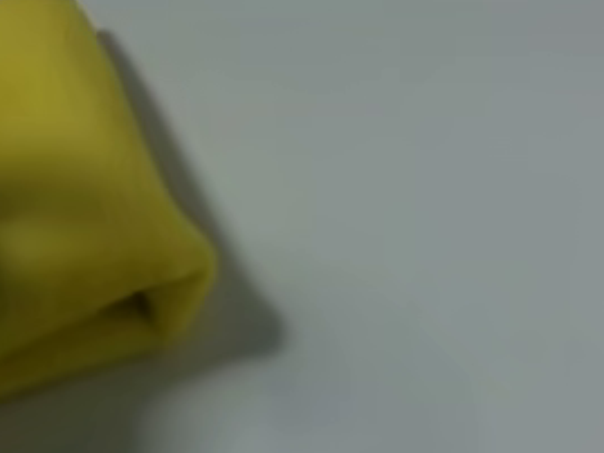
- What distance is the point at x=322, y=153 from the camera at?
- It's roughly 0.500 meters from the lens.
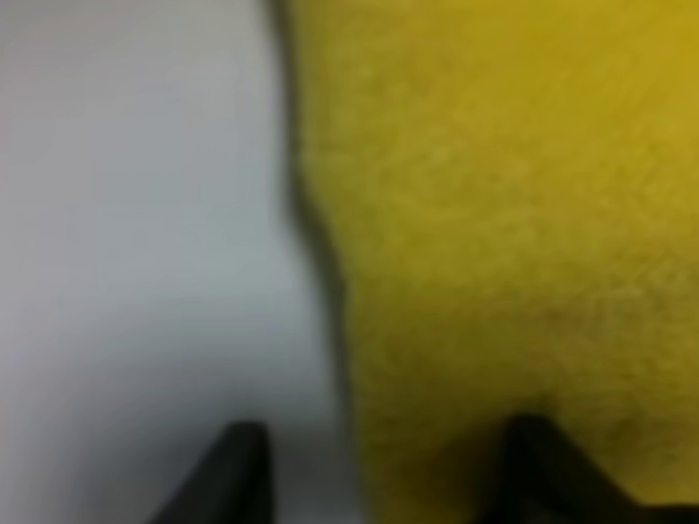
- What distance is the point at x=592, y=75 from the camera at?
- It's roughly 0.104 meters from the lens.
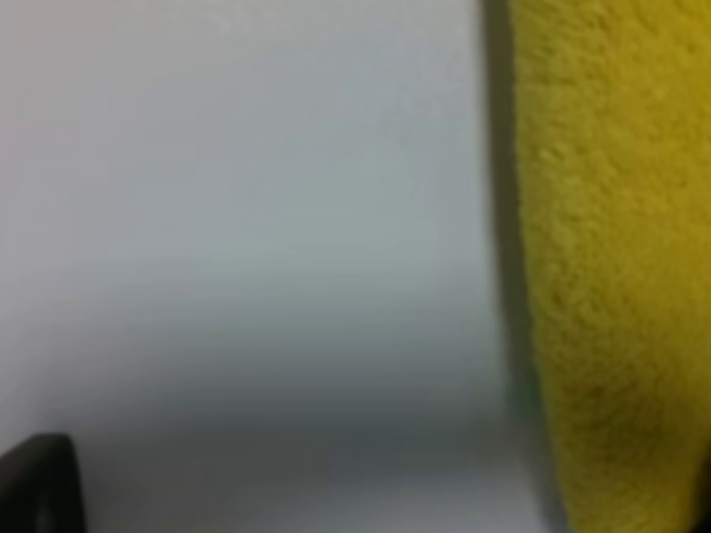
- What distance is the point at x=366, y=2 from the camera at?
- It's roughly 0.101 meters from the lens.
